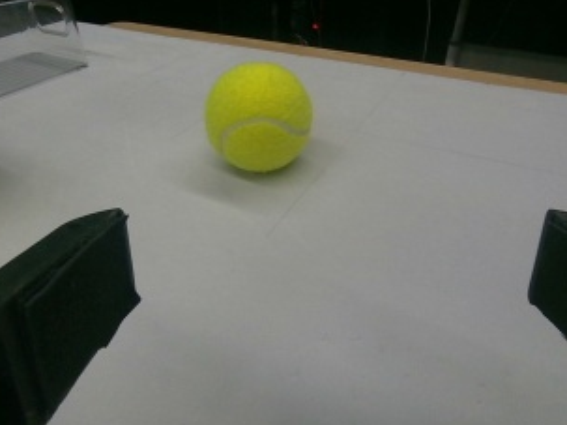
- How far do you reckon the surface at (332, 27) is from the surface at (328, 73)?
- 1494 mm
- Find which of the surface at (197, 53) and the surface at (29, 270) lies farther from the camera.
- The surface at (197, 53)
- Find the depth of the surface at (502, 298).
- 178 mm
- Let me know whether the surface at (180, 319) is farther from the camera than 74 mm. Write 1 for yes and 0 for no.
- 1
